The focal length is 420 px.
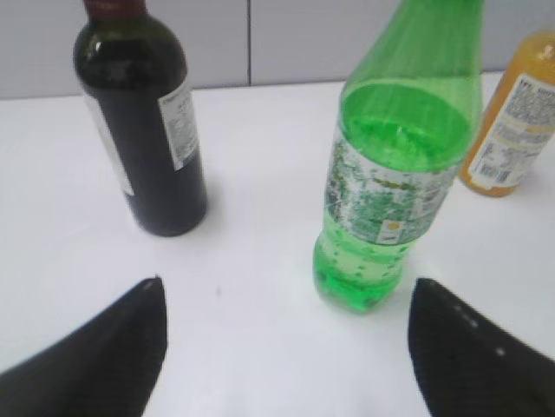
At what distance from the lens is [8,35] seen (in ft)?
1.195

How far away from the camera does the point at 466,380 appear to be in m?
0.089

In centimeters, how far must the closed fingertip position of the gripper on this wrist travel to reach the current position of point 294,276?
17.2

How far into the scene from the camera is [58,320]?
0.264 m

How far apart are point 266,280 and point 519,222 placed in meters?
0.200

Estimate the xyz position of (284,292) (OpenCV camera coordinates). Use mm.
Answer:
(3, 64, 282)

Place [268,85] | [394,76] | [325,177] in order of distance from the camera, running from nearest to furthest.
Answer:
[394,76] → [325,177] → [268,85]

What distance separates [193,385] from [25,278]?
0.436 feet

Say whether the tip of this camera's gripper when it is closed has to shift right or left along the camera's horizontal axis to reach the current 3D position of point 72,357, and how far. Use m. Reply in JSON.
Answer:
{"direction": "left", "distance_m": 0.040}

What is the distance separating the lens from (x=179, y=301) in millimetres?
275

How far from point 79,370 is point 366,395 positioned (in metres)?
0.210

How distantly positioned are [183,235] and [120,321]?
0.713 feet

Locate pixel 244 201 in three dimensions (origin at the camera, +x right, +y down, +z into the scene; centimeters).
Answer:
(-2.7, 0.5, 32.8)

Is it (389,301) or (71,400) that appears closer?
(71,400)

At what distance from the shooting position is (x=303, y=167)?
354mm

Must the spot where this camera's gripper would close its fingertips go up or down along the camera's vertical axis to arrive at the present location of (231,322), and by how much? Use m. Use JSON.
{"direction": "down", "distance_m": 0.047}

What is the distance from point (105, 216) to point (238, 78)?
0.198 metres

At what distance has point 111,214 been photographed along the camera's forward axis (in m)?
0.314

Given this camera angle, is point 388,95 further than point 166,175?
No

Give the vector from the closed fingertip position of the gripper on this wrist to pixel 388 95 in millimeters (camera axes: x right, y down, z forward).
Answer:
(40, -71, 45)

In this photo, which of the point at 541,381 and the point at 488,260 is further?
the point at 488,260

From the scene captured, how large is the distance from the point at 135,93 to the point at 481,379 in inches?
7.38

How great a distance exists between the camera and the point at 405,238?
200mm

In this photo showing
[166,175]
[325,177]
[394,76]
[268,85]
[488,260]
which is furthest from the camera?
[268,85]

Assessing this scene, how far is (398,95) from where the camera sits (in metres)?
0.163

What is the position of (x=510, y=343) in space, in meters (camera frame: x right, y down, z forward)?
(0.045, 0.029, 0.085)

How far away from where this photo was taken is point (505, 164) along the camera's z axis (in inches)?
12.68
